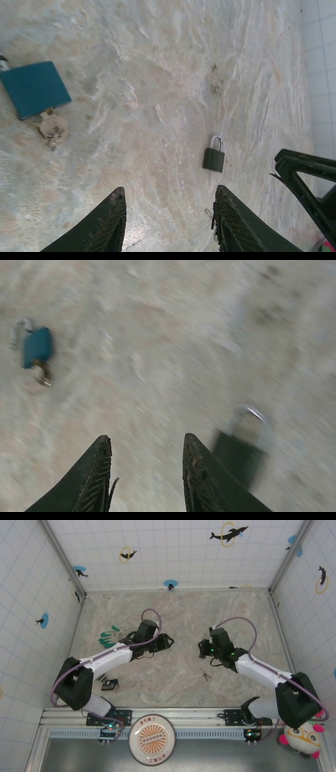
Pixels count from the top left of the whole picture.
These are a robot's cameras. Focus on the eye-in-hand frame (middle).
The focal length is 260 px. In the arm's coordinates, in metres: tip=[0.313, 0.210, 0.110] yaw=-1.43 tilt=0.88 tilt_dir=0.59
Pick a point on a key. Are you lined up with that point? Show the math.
Key: at (38, 349)
Where the gripper would land if lowered straight down: (212, 443)
Offset right in the picture ≈ -0.167 m
Offset up in the picture ≈ 0.091 m
Picture right, in the arm's axes = (cos(yaw), sin(yaw)) = (cos(-1.43), sin(-1.43)) = (0.140, -0.990)
Picture up, in the arm's axes = (-sin(yaw), cos(yaw)) = (0.990, 0.140)
Move = offset right × picture right + offset up × picture up = -0.167 × (0.140, -0.990) + 0.091 × (0.990, 0.140) = (0.067, 0.178) m
Goal = tip + move = (0.313, 0.210) + (0.067, 0.178) = (0.380, 0.388) m
Distance to move = √(0.067² + 0.178²) = 0.190 m
Lined up (within 0.02 m)? 0.190 ≥ 0.02, so no
